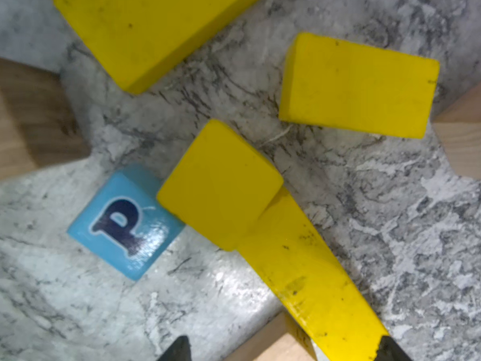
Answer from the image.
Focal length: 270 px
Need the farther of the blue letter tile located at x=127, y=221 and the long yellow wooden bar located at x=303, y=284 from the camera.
The long yellow wooden bar.
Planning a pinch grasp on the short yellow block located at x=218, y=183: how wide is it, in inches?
About 1.1 in.
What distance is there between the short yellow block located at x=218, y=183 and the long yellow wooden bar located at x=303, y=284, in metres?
About 0.057 m.
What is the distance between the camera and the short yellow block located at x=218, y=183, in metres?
About 0.082 m.
